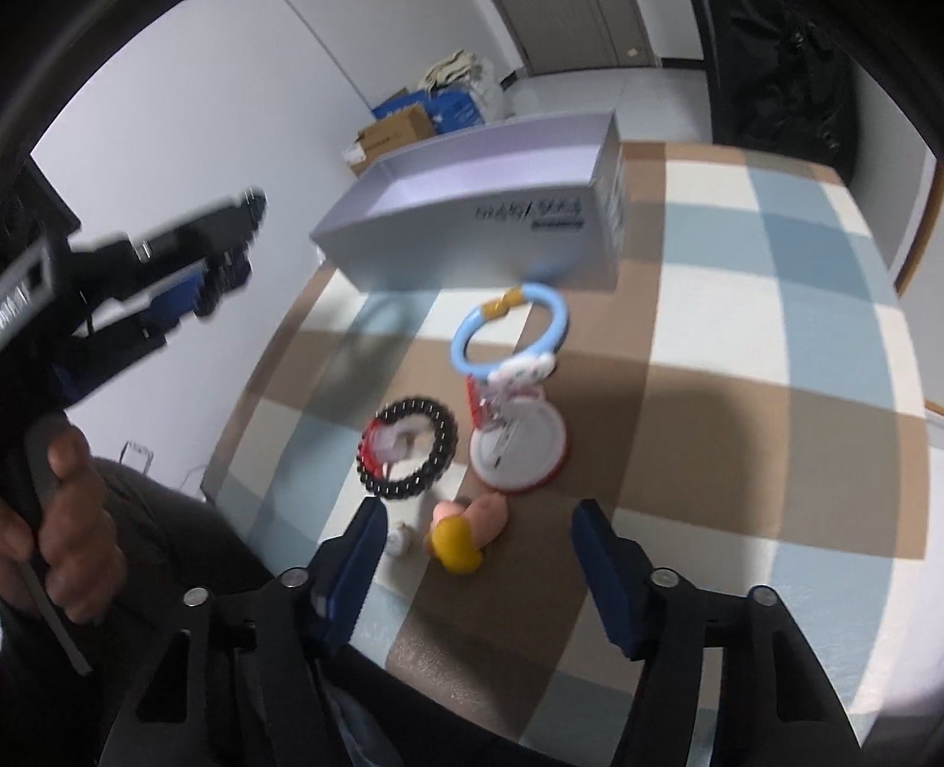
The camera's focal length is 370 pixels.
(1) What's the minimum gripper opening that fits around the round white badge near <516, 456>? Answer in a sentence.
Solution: I'd estimate 1.6 inches.
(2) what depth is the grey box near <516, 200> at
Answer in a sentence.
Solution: The grey box near <516, 200> sits about 5.2 inches away.
